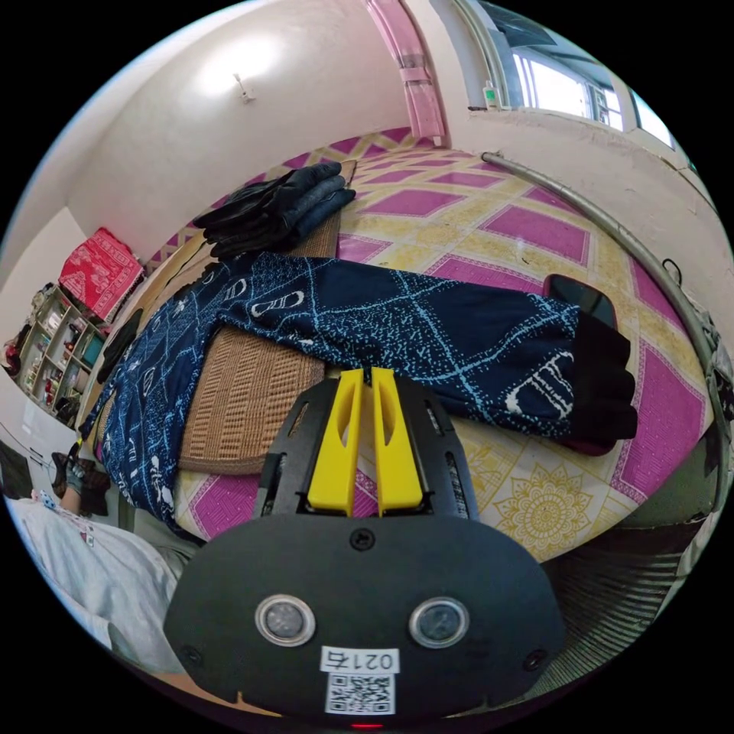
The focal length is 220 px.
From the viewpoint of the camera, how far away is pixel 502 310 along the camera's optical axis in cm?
22.3

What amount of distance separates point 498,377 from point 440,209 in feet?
1.519

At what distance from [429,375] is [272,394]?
0.623 ft

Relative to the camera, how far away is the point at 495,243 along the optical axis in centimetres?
31.5

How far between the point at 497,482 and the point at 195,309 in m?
0.697

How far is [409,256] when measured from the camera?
0.344 meters

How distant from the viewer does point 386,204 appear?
500 mm

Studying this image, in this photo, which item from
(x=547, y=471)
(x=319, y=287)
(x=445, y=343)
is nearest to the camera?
(x=547, y=471)

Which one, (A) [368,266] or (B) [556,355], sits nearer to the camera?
(B) [556,355]

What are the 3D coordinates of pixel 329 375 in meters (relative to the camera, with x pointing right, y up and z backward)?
(-0.048, -0.002, -0.251)

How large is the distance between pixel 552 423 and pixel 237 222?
0.681 metres

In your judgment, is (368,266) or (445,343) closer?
(445,343)

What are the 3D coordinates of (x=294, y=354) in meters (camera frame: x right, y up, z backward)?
(-0.099, 0.025, -0.276)

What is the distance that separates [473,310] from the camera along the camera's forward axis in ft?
0.794

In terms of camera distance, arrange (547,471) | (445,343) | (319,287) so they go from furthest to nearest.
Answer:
(319,287)
(445,343)
(547,471)

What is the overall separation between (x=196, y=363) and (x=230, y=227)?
373mm

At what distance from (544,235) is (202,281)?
89.7 centimetres

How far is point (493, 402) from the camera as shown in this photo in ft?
0.559

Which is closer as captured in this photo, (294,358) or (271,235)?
(294,358)

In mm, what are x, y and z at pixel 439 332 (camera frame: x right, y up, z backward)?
(81, 47, -243)

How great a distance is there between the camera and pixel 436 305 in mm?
265

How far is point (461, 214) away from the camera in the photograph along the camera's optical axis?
0.393 meters

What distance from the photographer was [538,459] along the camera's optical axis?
0.153 meters
